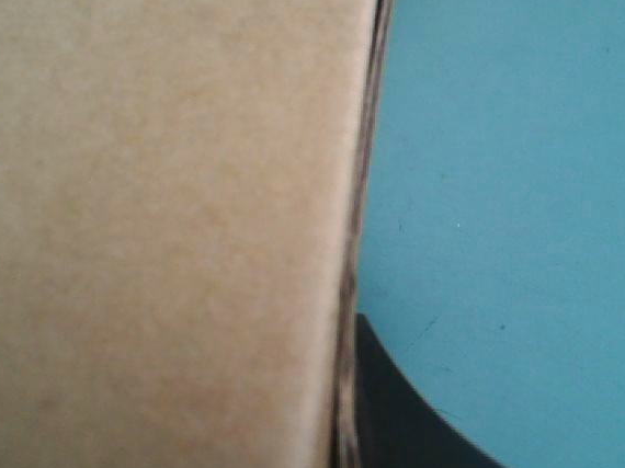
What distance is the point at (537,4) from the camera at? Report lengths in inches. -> 12.4
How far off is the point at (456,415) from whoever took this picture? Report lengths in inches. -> 11.6
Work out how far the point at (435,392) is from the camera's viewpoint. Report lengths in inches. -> 11.6
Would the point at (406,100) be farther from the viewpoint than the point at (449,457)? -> yes
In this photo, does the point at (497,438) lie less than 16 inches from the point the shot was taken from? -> yes
